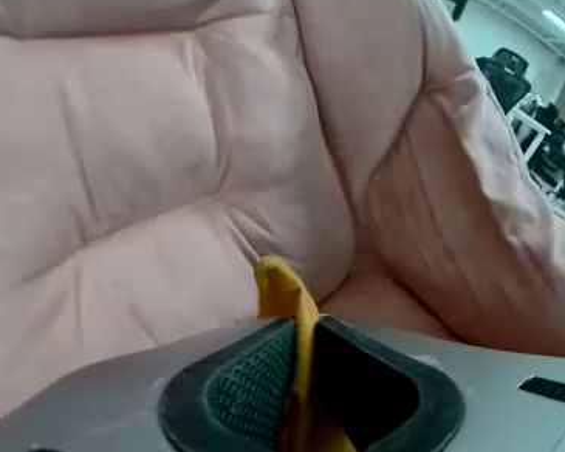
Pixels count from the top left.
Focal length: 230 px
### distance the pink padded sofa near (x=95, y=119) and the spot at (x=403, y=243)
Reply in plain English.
It's about 28 centimeters.

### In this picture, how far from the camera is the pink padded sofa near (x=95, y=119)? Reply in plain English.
12 centimeters or so.

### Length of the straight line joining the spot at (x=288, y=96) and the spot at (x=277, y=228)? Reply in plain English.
Straight line: 12 centimeters.

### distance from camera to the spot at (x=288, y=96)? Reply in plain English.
Roughly 20 centimeters.

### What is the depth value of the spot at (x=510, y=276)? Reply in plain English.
Estimated at 15 centimeters.

